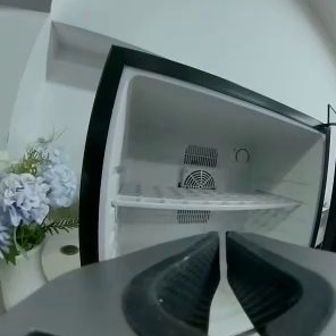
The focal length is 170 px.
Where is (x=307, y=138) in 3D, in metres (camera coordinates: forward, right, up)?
(0.255, 0.265, 0.053)

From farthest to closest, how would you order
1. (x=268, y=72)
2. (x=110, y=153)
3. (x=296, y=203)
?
(x=268, y=72) → (x=296, y=203) → (x=110, y=153)

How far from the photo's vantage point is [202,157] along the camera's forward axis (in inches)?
15.94

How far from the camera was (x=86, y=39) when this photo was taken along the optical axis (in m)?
0.50

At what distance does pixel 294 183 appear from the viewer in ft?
0.99

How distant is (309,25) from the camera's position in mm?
957

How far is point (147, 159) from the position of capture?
38.2cm

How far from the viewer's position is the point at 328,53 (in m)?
1.16

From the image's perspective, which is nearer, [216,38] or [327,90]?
[216,38]

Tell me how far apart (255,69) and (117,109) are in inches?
35.75

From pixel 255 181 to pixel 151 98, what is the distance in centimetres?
36.1

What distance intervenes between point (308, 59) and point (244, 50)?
0.89 meters

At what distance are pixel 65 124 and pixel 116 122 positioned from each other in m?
0.53

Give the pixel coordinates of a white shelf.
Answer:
[194,199]

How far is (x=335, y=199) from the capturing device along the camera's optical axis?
21.4 cm

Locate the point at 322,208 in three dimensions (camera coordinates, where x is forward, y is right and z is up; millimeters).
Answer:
(255, 308, -94)

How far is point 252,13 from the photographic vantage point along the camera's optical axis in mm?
694

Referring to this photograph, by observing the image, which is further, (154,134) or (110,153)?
(154,134)
